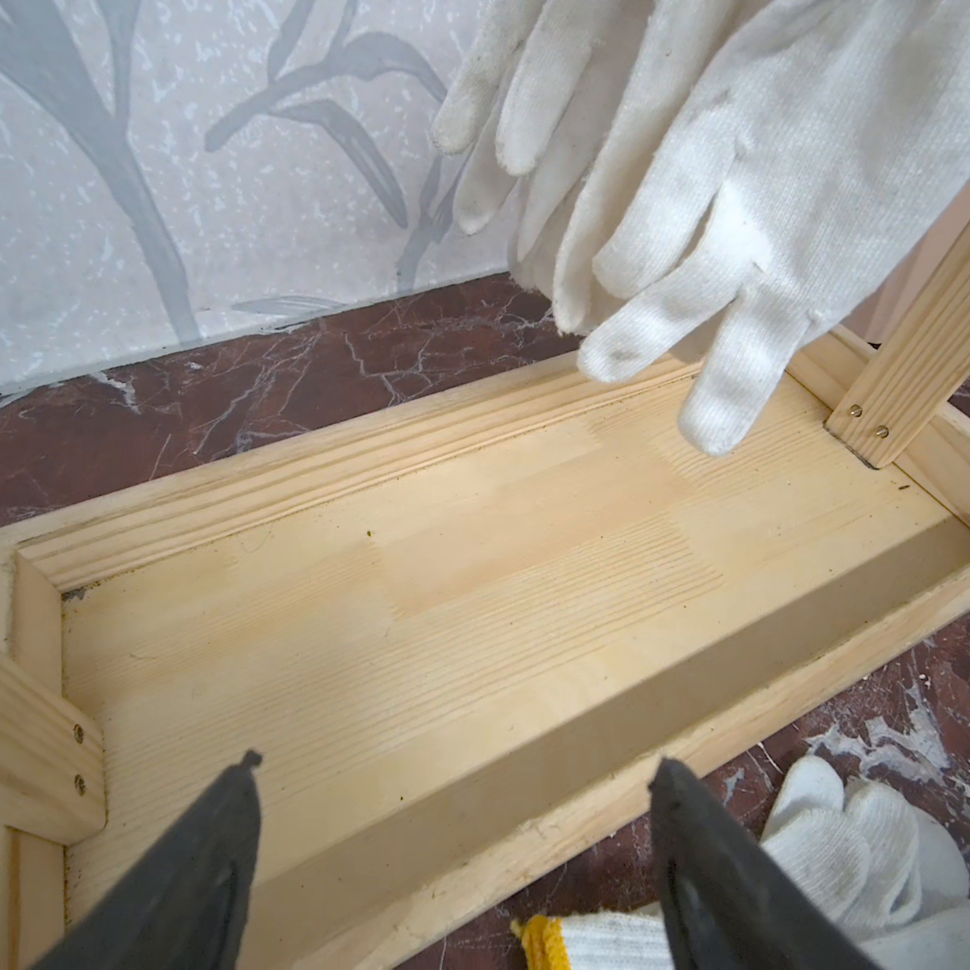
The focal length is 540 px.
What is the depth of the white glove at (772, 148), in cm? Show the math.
Physical size ≈ 8.6 cm
Opposite edges: (693, 89), (909, 249)
Apparent size = √((909 − 693)² + (249 − 89)²) = 269 px
Depth = focal length × physical size / apparent size = 540 × 8.6 / 269 = 17.3 cm
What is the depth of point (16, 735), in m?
0.200
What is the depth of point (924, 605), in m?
0.270
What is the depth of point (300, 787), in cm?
25.4
